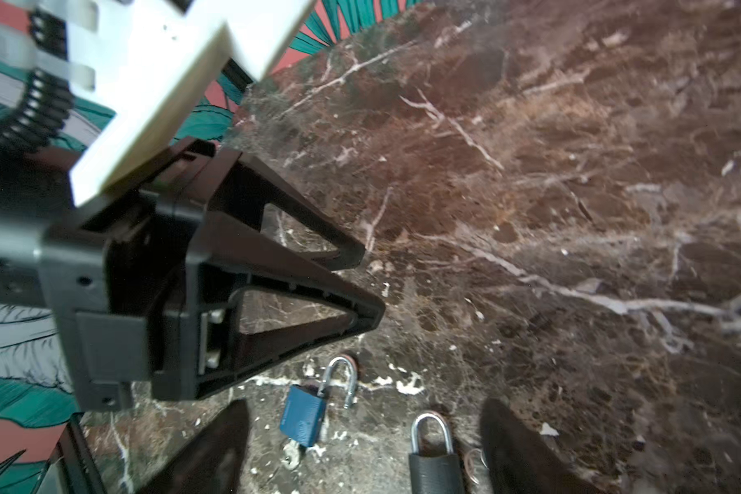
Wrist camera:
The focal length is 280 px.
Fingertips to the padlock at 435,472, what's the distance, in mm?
112 millimeters
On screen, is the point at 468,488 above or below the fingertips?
below
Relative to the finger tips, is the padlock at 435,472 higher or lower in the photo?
lower
